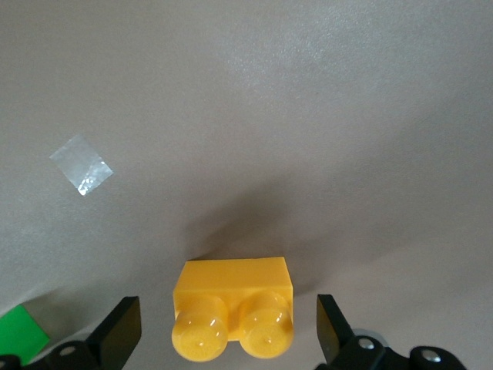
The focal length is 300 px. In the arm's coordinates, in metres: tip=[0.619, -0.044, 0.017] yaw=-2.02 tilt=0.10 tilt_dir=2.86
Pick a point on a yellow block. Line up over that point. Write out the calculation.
Yellow block: at (233, 309)
Where the gripper would land: (230, 301)
Gap right in the image ~ 0.002 m
Gap up in the image ~ 0.001 m
Image right, in the arm's axes = (cos(yaw), sin(yaw)) = (cos(-2.02), sin(-2.02)) = (-0.434, -0.901)
Image up, in the arm's axes = (-sin(yaw), cos(yaw)) = (0.901, -0.434)
Move = gap right * image right + gap up * image up = 0.002 * (-0.434, -0.901) + 0.001 * (0.901, -0.434) = (0.000, -0.002) m
New position = tip + move = (0.619, -0.044) + (0.000, -0.002) = (0.619, -0.046) m
Length of the move = sqrt(0.000**2 + (-0.002)**2) = 0.002 m
Lined up before moving (within 0.02 m)? 0.002 < 0.02, so yes
